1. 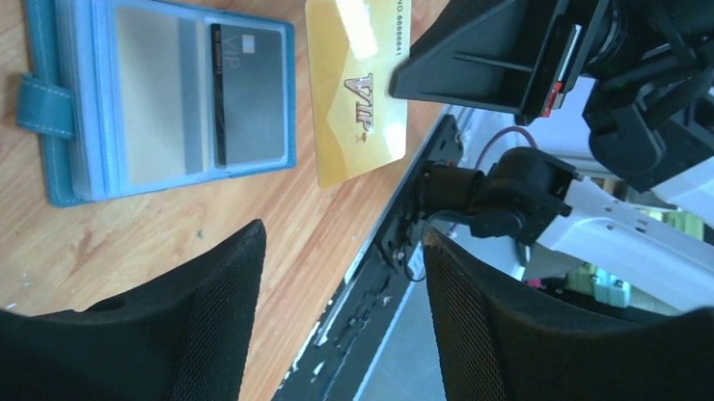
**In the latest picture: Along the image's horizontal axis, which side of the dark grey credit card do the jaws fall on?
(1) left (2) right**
(2)

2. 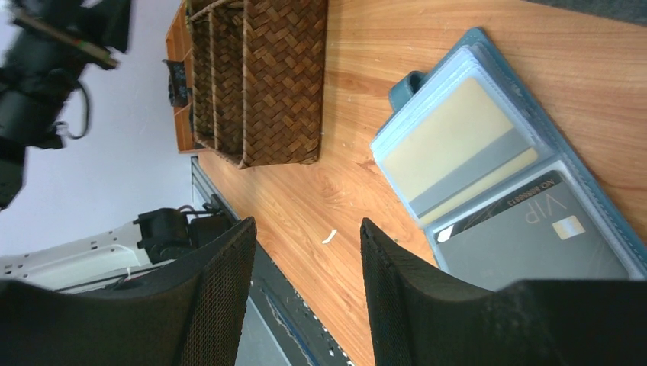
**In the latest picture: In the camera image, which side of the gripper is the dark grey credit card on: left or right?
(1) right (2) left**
(1)

